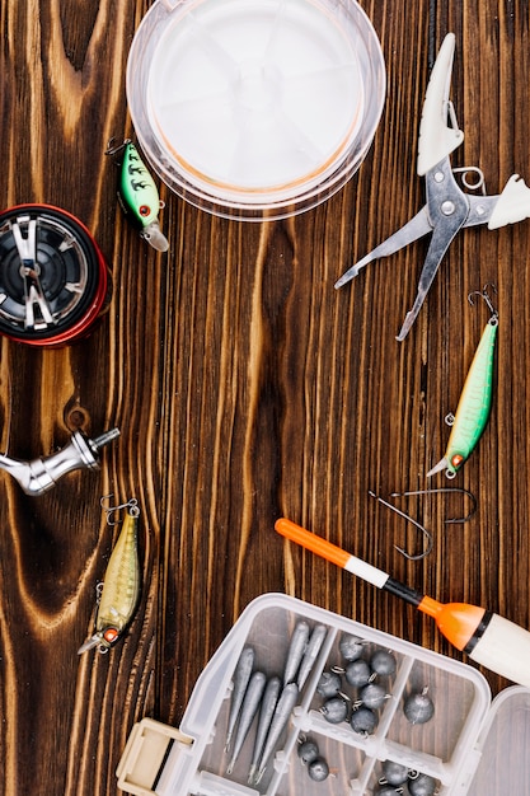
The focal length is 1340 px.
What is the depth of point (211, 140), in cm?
55.1
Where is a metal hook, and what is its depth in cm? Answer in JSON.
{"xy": [440, 491], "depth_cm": 59.4}
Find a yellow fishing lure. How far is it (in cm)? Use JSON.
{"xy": [118, 586], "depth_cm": 58.6}
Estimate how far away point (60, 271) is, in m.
0.549
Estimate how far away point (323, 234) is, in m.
0.592
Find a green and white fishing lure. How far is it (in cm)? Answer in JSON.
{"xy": [470, 399], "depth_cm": 58.7}
